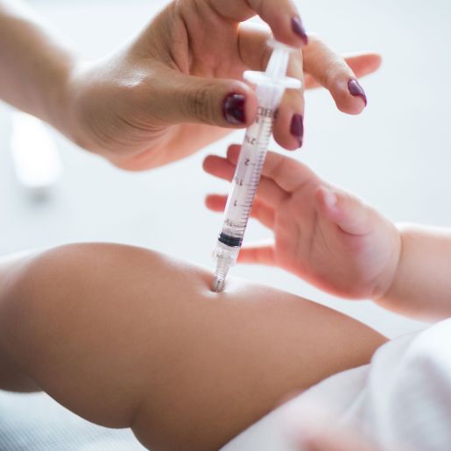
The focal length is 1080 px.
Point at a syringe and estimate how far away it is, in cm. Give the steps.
Position in the image: (252, 158)
Edge pixels: (215, 292), (282, 45)
Span in pixels = √((282 − 215)² + (292 − 45)²) = 256 px
Real span ≈ 9.5 cm
Depth = focal length × real span / span in pixels = 1080 × 9.5 / 256 = 40.1 cm
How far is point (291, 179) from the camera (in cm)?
44.6
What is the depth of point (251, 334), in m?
0.393
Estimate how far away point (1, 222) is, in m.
0.598
